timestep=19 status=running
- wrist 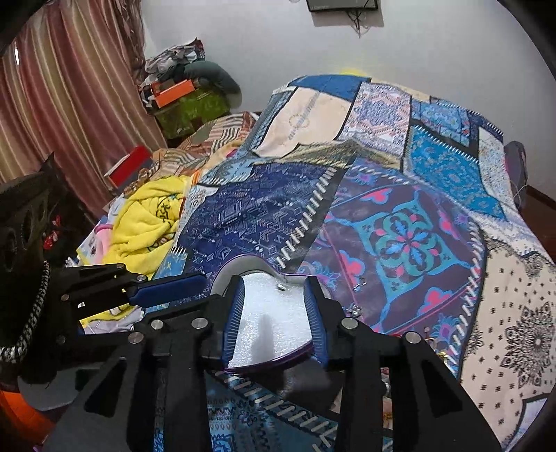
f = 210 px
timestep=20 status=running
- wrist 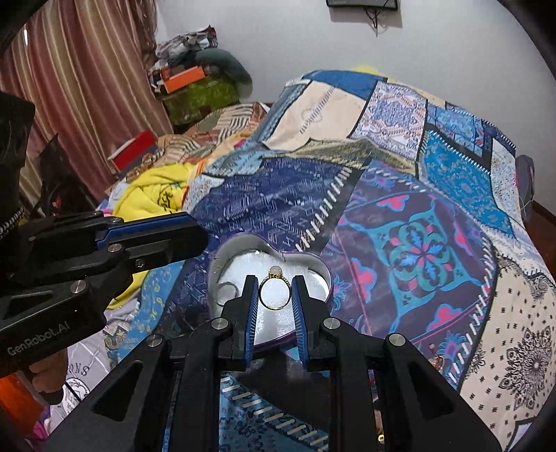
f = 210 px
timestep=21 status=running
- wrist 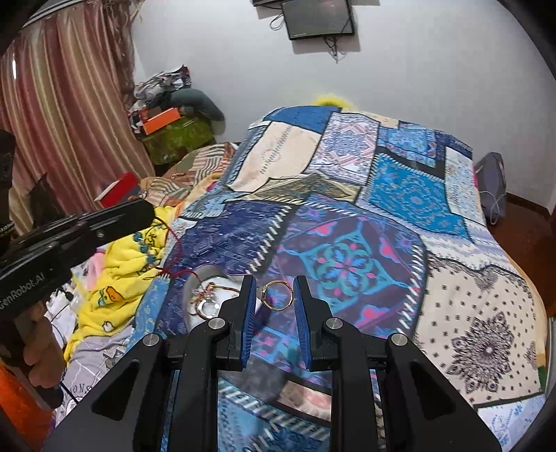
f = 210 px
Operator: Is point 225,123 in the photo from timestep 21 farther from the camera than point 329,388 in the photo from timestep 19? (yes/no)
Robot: Yes.
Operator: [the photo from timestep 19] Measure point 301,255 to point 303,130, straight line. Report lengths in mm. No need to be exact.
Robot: 388
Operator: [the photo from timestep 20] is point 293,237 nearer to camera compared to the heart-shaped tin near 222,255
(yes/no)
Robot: No.
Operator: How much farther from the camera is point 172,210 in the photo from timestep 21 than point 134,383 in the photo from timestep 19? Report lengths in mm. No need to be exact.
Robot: 502
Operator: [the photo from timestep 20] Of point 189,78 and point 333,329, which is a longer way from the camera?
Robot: point 189,78
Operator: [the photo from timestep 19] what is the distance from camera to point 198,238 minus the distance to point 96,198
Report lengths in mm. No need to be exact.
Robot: -1000
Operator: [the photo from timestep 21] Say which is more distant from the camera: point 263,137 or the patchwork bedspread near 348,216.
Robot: point 263,137
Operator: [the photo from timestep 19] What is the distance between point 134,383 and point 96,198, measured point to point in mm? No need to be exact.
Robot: 1825
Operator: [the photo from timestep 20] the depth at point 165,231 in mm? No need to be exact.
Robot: 92
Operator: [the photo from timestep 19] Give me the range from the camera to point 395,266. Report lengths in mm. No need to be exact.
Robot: 176
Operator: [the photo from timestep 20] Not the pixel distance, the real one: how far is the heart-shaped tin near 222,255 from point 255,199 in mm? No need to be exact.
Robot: 85
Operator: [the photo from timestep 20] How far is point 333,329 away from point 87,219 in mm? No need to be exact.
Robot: 147
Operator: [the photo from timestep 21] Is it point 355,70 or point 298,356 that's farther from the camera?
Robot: point 355,70
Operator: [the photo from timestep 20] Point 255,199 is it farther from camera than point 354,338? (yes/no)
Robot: Yes.
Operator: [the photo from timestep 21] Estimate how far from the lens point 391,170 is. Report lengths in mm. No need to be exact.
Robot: 484
